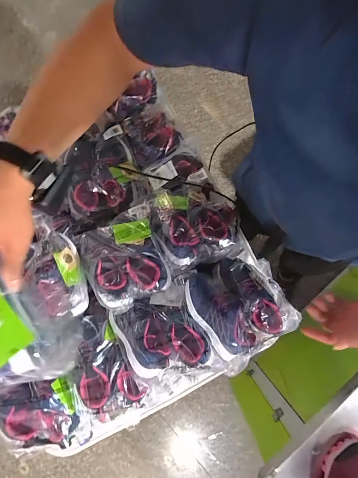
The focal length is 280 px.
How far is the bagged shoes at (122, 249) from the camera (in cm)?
63.1
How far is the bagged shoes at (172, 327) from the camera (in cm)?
57.7
